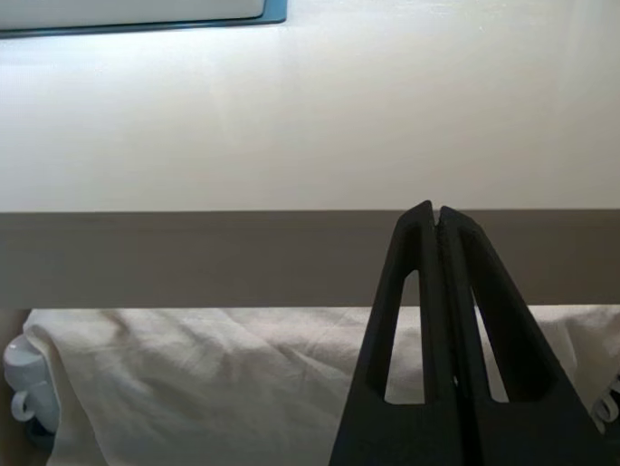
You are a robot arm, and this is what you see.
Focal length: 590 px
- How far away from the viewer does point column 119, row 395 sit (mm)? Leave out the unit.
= 742
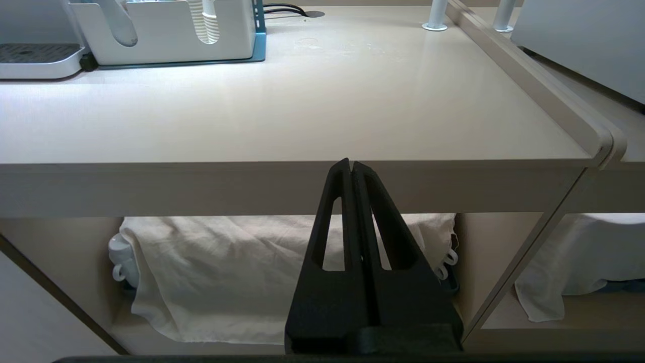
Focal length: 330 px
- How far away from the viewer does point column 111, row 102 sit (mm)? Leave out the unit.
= 492
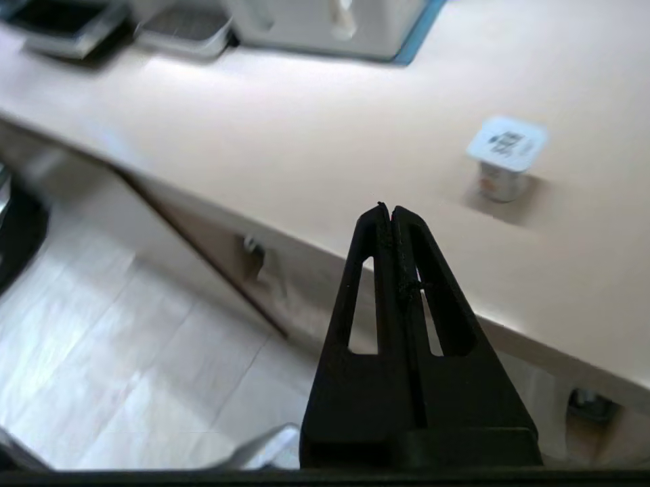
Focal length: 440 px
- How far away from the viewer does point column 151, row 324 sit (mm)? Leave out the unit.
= 1606
